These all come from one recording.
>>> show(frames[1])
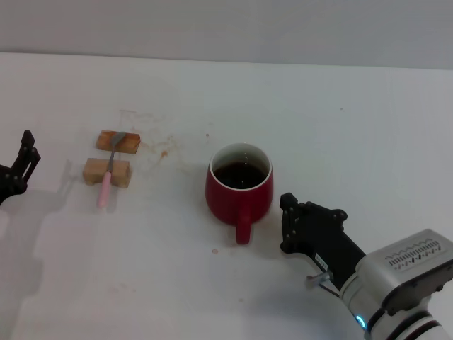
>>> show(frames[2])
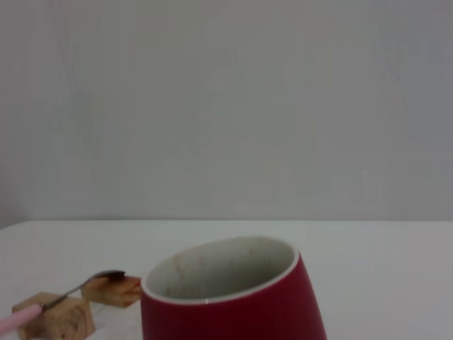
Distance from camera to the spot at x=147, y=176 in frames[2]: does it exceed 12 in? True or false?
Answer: true
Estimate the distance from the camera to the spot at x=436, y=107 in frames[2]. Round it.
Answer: ~16 in
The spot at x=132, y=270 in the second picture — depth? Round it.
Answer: ~18 in
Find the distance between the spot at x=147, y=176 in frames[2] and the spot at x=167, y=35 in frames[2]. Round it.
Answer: ~8 in
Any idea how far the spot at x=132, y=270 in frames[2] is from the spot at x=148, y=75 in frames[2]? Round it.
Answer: ~9 in
